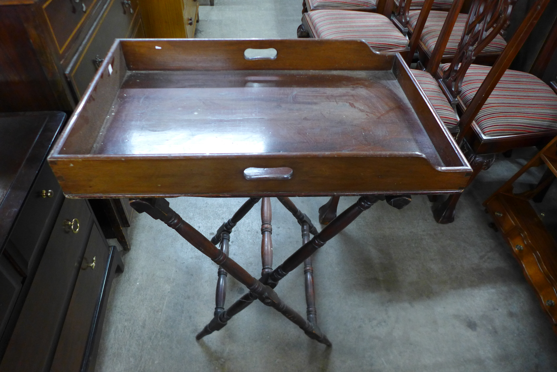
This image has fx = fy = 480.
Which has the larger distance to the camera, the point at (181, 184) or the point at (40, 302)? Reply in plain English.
The point at (40, 302) is further away.
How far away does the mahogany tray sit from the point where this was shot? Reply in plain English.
Around 0.886 m.
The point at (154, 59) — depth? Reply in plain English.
It's roughly 0.994 m from the lens.
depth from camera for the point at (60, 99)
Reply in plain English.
About 1.027 m from the camera.
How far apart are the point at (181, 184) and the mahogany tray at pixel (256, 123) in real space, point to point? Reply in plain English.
Around 0.221 m.
